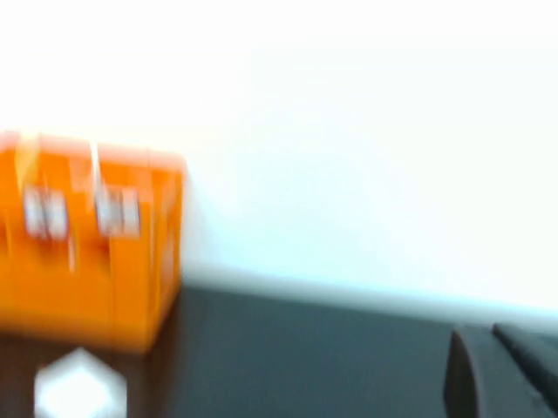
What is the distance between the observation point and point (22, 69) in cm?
54.8

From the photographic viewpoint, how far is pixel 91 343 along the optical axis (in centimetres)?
50.3

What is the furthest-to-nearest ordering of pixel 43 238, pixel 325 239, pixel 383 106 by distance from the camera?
1. pixel 325 239
2. pixel 383 106
3. pixel 43 238

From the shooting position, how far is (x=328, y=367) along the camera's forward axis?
0.52m

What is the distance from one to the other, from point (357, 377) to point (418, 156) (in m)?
0.23

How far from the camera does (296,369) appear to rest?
1.673 feet

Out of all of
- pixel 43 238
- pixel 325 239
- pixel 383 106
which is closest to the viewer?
pixel 43 238

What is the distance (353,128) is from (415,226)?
5.26 inches

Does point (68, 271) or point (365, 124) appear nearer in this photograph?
point (68, 271)

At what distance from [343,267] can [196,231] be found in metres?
0.17

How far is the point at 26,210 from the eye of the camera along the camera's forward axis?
45.8 centimetres

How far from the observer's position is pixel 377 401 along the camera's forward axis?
0.49 meters

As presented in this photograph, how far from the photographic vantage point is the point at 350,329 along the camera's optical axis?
22.83 inches

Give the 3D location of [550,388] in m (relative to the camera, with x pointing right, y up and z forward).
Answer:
(0.045, -0.028, 0.089)

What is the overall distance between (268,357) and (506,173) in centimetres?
31.0

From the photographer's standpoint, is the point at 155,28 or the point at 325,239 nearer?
the point at 155,28

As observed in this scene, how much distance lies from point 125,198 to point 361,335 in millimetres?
289

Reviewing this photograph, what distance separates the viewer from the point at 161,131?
0.56 metres

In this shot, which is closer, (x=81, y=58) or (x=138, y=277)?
(x=138, y=277)

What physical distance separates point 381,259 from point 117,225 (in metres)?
0.30

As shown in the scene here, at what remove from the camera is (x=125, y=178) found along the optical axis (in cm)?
57.8

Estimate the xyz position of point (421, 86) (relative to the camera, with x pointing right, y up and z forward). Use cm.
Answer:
(14.1, 13.2, 52.2)

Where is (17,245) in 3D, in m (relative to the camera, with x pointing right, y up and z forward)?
(-0.236, -0.022, 0.484)
